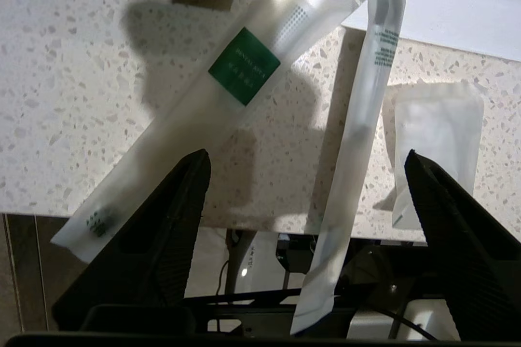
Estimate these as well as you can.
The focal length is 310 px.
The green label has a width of 25 millimetres.
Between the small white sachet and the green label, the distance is 112 millimetres.
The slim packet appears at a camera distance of 169 millimetres.
